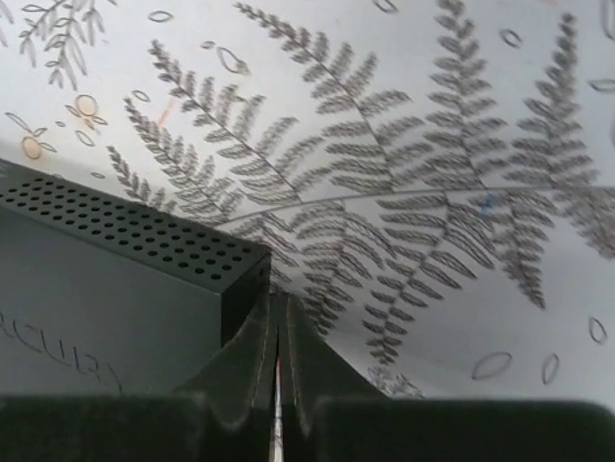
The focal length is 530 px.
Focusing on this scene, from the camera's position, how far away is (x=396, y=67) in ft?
0.369

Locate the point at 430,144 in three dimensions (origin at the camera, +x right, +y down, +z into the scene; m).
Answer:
(0.027, -0.019, 0.116)

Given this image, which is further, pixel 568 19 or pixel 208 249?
pixel 208 249

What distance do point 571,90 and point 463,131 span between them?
0.069ft

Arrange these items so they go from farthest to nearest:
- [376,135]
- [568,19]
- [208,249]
[208,249] → [376,135] → [568,19]

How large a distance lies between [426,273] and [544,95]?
4.8 cm

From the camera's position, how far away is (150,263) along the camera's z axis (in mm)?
135

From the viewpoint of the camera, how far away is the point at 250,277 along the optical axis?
0.139 m

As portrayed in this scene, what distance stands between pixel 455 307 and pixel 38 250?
119 mm

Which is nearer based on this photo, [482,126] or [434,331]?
[482,126]

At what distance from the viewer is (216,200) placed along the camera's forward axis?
14.7 centimetres

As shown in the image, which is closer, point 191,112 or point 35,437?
point 35,437

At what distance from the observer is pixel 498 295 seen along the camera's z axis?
124mm

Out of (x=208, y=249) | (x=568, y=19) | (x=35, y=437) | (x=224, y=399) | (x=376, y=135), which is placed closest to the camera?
(x=35, y=437)

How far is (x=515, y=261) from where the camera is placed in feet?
0.389

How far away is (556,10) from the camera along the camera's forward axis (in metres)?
0.097

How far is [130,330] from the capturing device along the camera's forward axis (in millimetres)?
147

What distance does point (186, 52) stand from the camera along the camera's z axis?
0.132 metres

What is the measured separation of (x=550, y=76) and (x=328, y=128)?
47 millimetres

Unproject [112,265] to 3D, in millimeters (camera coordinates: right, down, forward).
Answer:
(-53, 9, 140)

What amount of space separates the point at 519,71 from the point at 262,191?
68 millimetres

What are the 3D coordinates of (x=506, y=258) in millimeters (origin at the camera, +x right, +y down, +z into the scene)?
(45, 6, 119)

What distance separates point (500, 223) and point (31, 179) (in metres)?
0.143
